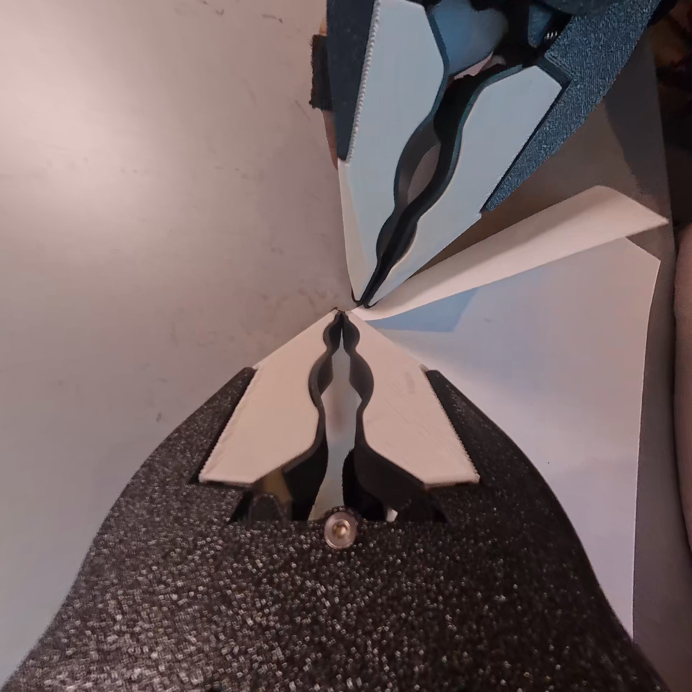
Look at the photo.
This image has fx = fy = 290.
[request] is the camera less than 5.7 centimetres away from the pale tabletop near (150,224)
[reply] no
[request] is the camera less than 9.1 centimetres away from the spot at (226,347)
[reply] no
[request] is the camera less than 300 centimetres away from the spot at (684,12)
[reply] yes
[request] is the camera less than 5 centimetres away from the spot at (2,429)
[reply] no
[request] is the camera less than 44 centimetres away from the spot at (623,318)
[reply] yes
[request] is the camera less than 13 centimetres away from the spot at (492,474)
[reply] yes
